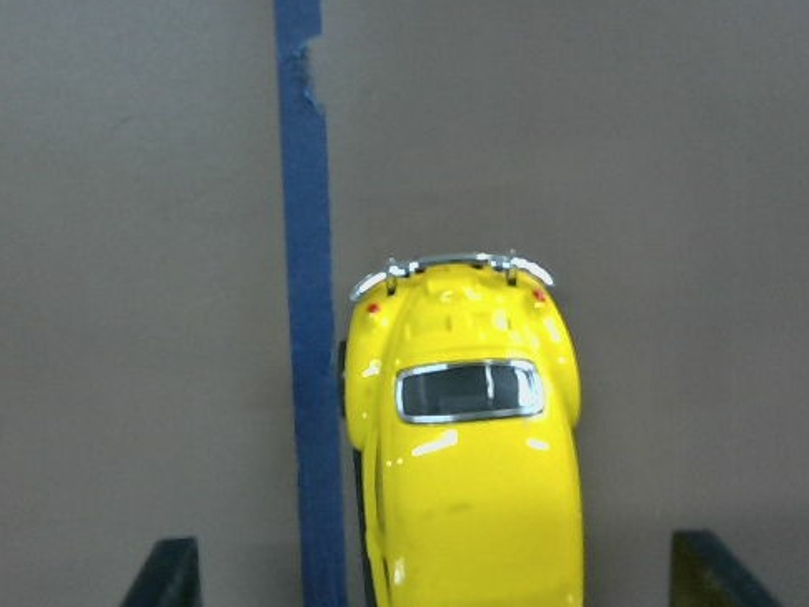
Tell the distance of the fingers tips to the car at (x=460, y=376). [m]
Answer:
Something like 0.044 m.
